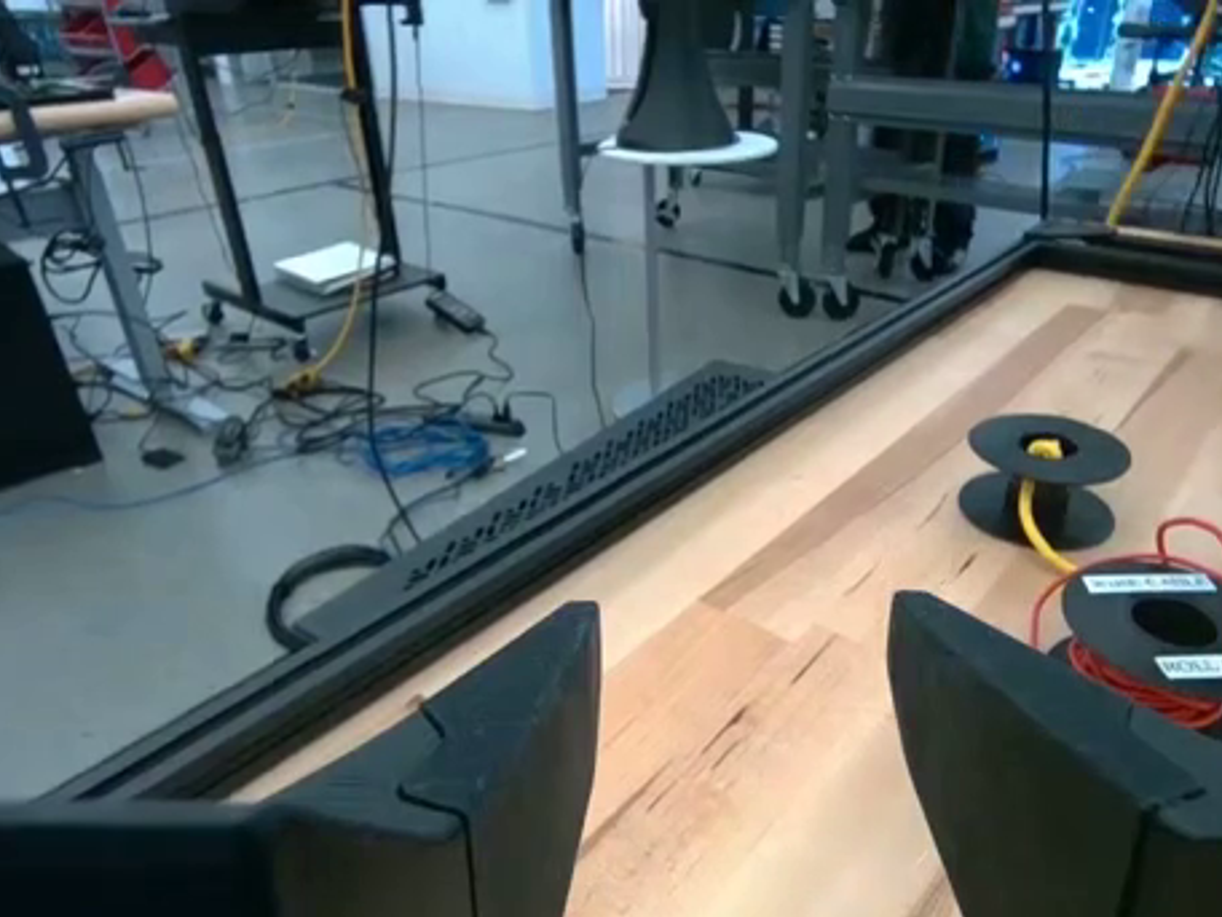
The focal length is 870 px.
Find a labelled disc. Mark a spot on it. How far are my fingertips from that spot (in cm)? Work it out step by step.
Where the fingertips would meet: pixel (746, 643), depth ≈ 11.0 cm
Labelled disc: pixel (1097, 457), depth ≈ 36.9 cm
Forward = object depth − fingertip depth = 36.9 − 11.0 = 25.9 cm
Right of the fingertips ≈ 17.4 cm
Down from the fingertips ≈ -3.4 cm
Total distance = √(forward² + right² + down²) = √(25.9² + 17.4² + (-3.4)²) = 31.4 cm
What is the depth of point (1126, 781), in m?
0.062
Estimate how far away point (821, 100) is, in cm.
256.8
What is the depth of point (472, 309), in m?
2.868
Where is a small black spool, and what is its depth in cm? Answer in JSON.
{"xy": [1073, 513], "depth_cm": 39.1}
